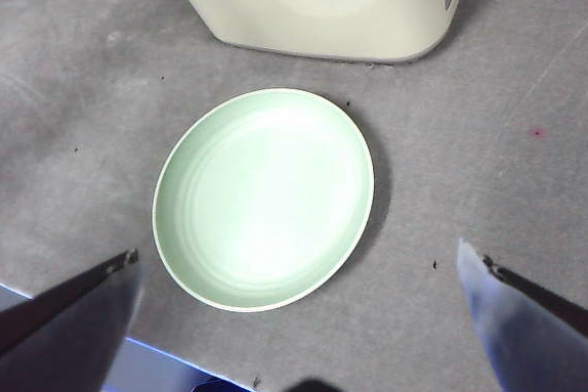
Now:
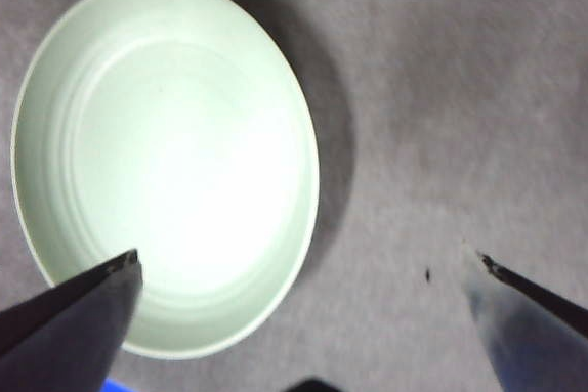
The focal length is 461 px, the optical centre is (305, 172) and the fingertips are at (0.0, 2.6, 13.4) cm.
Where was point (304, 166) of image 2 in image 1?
[361, 193]
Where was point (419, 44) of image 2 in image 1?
[432, 136]
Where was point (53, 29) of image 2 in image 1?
[205, 115]
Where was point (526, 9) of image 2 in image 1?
[490, 124]
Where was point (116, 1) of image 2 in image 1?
[254, 100]
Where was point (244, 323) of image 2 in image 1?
[297, 293]
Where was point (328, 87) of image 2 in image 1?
[377, 155]
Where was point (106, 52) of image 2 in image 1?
[239, 128]
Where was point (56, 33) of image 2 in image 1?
[207, 117]
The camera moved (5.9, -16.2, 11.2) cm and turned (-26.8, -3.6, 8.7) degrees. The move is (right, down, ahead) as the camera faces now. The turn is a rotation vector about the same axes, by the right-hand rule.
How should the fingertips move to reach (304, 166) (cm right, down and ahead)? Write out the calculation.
Match in image 1: (361, 193)
Lens distortion: small
With the camera's turn undone = (361, 193) rotated by (26.8, 3.6, -8.7) degrees = (383, -48)
Disparity in y = -48 - 166 = -214 px
Pixels from centre = -48 - 172 = -220 px
Depth = (focal length * move down - pixels from centre * move ahead) / disparity = (461 * (-16.2) - (-220) * 11.2) / (-214) = (-7468.2 - (-2464)) / (-214) = -5004.2 / (-214) = 23.4 cm
Right of the camera = (x - centre x) * depth / focal length = (304 - 305) * 23.4 / 461 = -0.1 cm
Down from the camera = (y - centre y) * depth / focal length = (166 - 172) * 23.4 / 461 = -0.3 cm
Offset = (right, down, depth) - fingertips = (-0.1, -0.3, 23.4) - (0.0, 2.6, 13.4) = (-0.1, -2.9, 10.0) cm
Between the fingers? no
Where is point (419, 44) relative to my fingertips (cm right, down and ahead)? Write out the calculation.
Match in image 1: (432, 136)
Lens distortion: small
With the camera's turn undone = (432, 136) rotated by (26.8, 3.6, -8.7) degrees = (463, -138)
Disparity in y = -138 - 44 = -182 px
Pixels from centre = -138 - 172 = -310 px
Depth = (focal length * move down - pixels from centre * move ahead) / disparity = (461 * (-16.2) - (-310) * 11.2) / (-182) = (-7468.2 - (-3472)) / (-182) = -3996.2 / (-182) = 22.0 cm
Right of the camera = (x - centre x) * depth / focal length = (419 - 305) * 22.0 / 461 = 5.4 cm
Down from the camera = (y - centre y) * depth / focal length = (44 - 172) * 22.0 / 461 = -6.1 cm
Offset = (right, down, depth) - fingertips = (5.4, -6.1, 22.0) - (0.0, 2.6, 13.4) = (5.4, -8.7, 8.6) cm
Between the fingers? no
